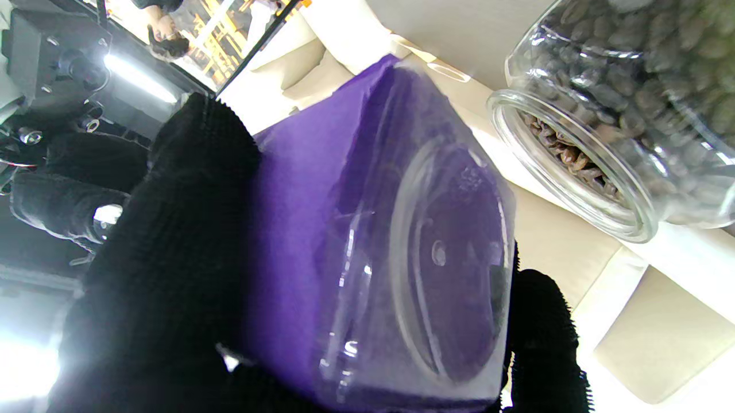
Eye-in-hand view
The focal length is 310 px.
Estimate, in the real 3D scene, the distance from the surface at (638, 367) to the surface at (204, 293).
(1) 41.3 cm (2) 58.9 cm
1
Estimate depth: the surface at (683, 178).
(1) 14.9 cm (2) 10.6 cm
2
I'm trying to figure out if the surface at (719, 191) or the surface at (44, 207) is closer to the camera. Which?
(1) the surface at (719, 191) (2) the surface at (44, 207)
1
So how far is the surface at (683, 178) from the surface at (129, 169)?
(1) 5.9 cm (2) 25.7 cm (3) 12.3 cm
2
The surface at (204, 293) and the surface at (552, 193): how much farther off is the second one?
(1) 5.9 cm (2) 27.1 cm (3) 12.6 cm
3
